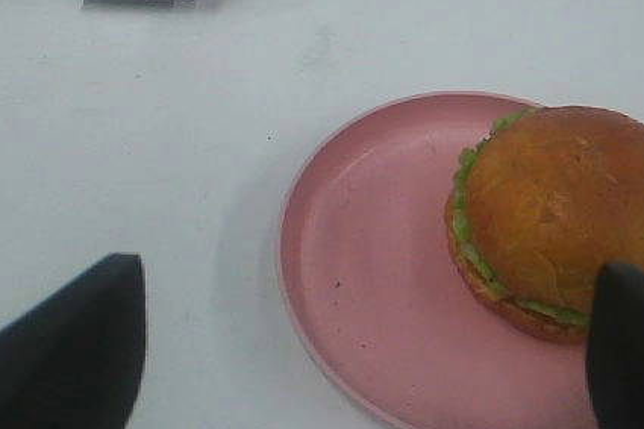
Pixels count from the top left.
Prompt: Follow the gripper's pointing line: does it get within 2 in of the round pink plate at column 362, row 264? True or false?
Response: false

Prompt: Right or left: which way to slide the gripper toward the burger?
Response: right

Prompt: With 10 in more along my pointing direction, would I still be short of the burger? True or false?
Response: false

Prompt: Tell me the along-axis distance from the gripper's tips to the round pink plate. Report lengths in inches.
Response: approx. 9.2 in

